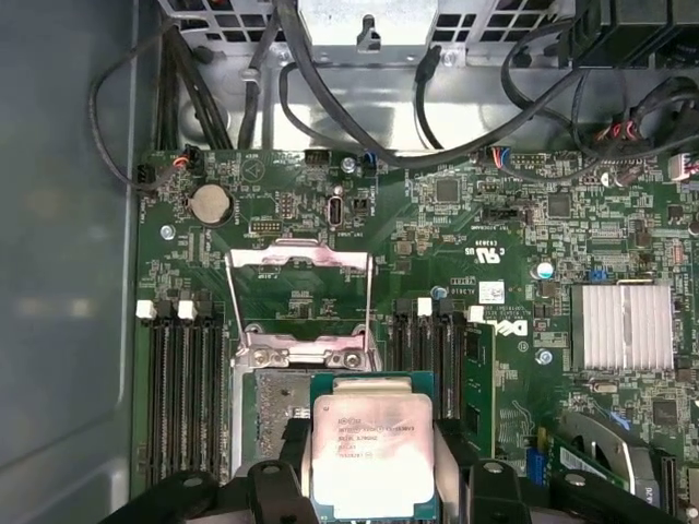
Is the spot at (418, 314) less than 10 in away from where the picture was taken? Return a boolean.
true

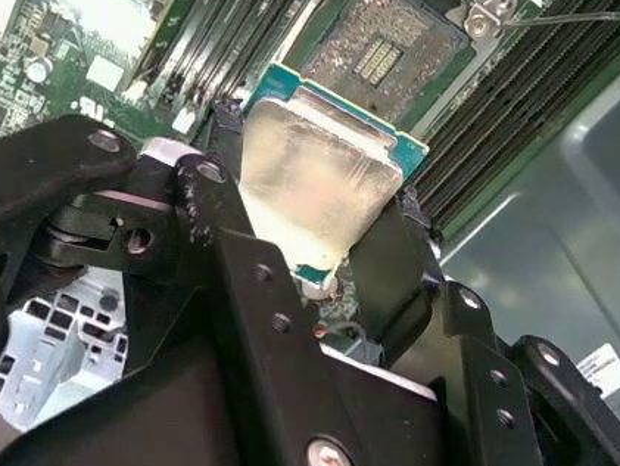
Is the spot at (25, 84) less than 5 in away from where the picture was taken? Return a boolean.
false

